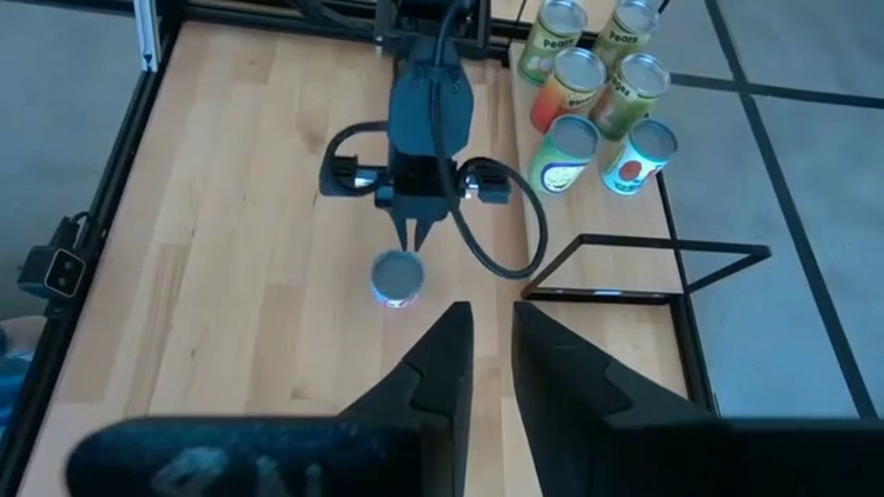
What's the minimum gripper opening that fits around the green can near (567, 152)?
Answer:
6 cm
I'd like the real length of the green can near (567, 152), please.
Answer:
10 cm
